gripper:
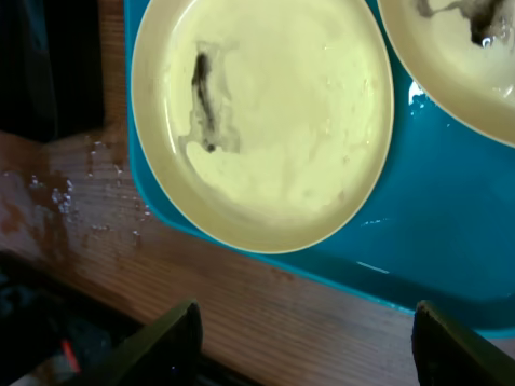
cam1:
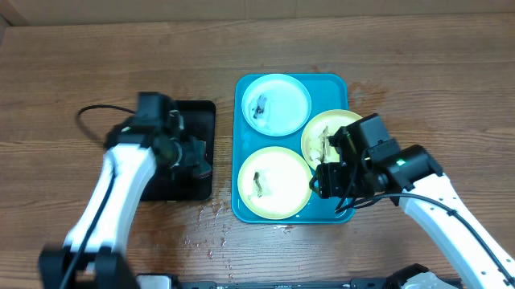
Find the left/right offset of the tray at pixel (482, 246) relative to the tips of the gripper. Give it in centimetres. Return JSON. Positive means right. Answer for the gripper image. {"right_cm": 9.7}
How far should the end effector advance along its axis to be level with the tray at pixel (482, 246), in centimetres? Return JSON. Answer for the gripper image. {"estimate_cm": 9.1}
